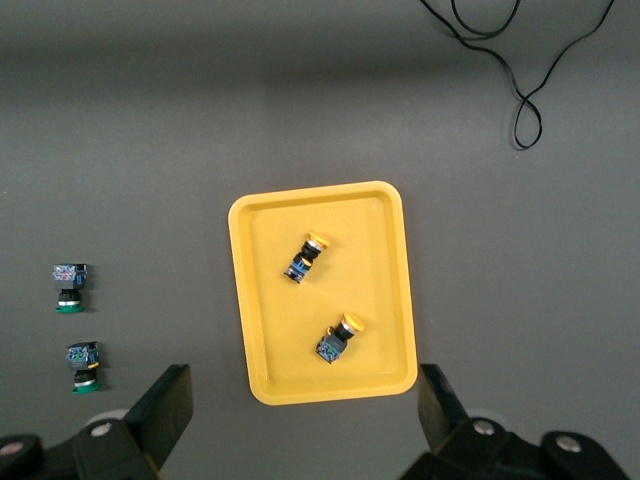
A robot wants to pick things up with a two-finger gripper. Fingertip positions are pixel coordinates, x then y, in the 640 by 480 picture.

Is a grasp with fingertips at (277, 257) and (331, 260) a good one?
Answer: Yes

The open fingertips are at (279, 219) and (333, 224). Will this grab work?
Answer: No

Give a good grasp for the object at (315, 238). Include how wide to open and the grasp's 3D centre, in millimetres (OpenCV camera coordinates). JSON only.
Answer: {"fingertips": [[293, 247], [319, 265]], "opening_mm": 49, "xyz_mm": [-25, 23, 610]}

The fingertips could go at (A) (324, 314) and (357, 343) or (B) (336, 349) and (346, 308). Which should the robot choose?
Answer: A

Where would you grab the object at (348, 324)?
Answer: [[324, 321], [352, 344]]

